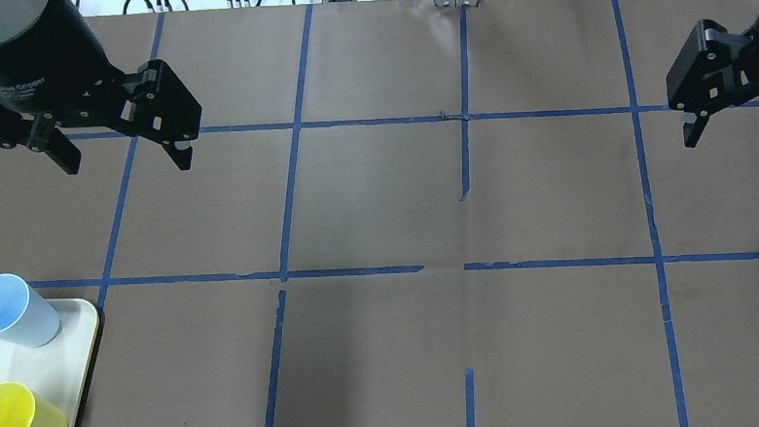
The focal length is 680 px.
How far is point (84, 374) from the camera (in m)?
0.845
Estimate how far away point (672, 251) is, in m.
0.875
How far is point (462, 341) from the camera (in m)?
0.841
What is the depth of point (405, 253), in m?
0.897
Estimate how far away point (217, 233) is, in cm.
92.9
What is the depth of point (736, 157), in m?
0.931
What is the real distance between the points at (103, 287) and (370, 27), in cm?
54.7
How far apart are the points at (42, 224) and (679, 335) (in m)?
0.869
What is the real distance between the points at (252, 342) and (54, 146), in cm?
38.5
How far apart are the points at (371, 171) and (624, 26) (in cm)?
45.0
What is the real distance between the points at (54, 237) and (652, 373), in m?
0.818
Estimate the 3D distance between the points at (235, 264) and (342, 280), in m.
0.148
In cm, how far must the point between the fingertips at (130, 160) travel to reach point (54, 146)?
5.3
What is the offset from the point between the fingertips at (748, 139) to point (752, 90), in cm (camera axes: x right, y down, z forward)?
-2.8, -1.8, -7.1
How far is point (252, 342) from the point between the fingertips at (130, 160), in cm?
35.4
